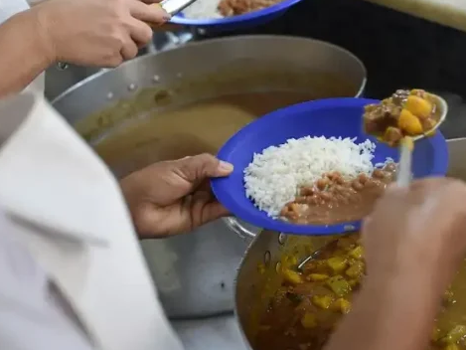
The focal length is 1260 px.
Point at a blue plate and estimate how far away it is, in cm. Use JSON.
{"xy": [300, 127], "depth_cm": 125.0}
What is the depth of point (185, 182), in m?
1.172
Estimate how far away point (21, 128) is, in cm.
85.6
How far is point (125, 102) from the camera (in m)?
1.444
